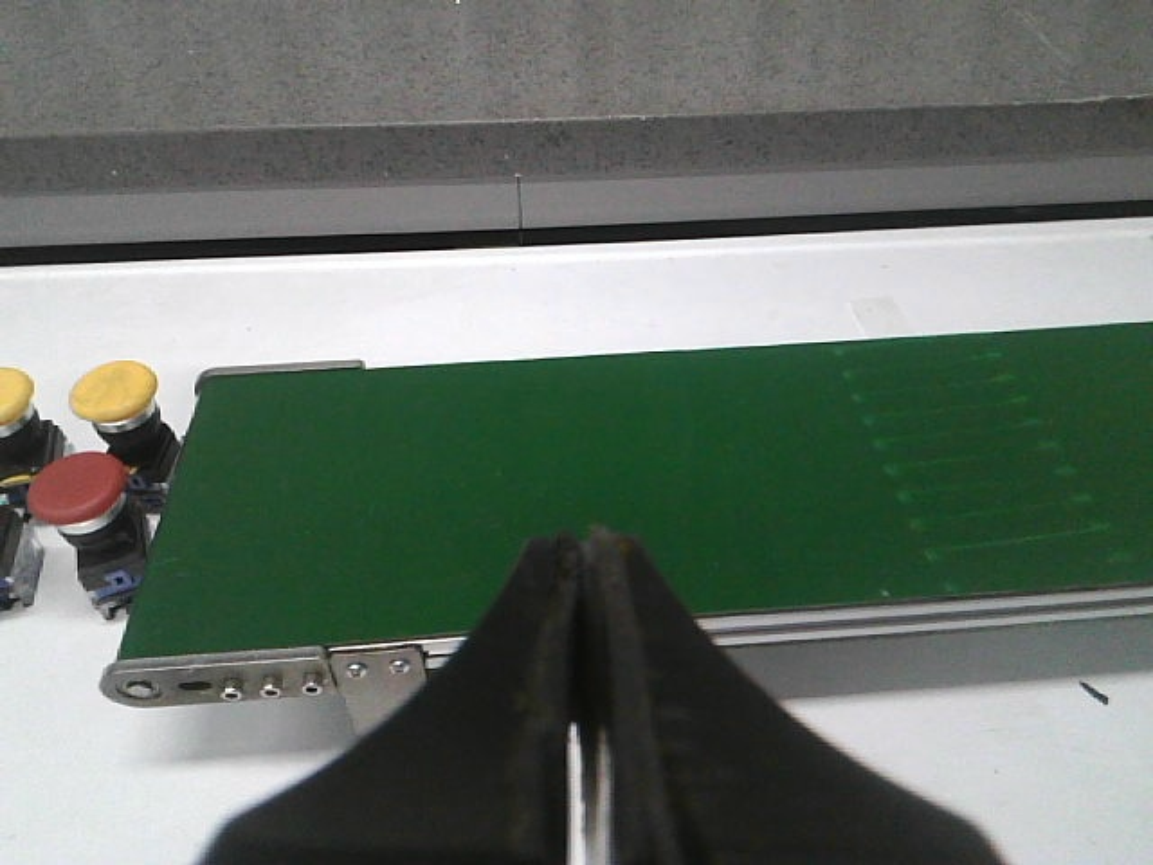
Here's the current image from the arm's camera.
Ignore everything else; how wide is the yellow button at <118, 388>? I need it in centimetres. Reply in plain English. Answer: Approximately 3.8 cm.
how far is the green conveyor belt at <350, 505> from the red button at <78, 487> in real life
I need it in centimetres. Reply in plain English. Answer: roughly 11.2 cm
